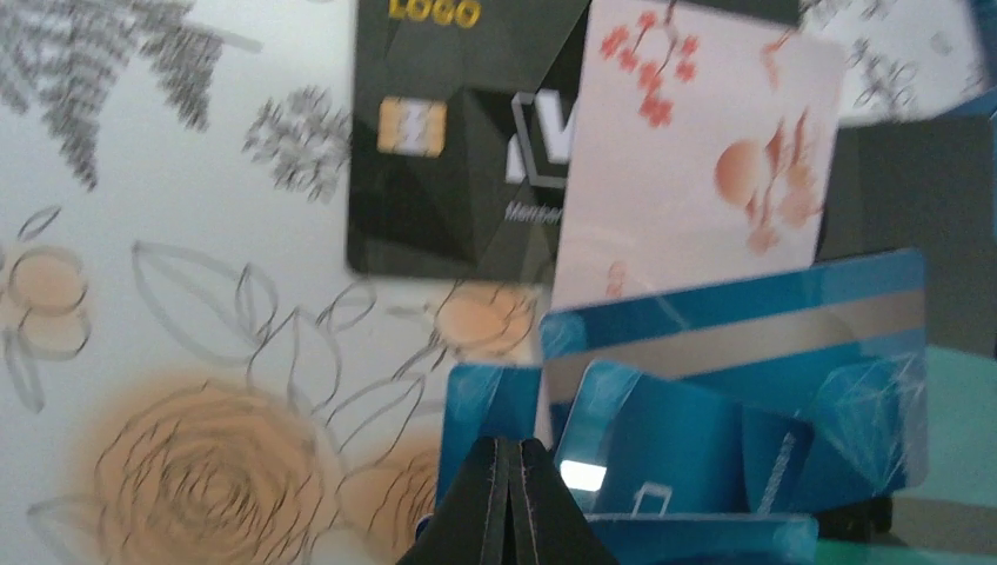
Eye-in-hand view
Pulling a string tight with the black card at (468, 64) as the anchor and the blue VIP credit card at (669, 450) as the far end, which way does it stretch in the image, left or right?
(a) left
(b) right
(b) right
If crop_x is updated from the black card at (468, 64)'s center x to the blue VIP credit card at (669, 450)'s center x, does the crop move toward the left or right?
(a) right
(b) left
(a) right
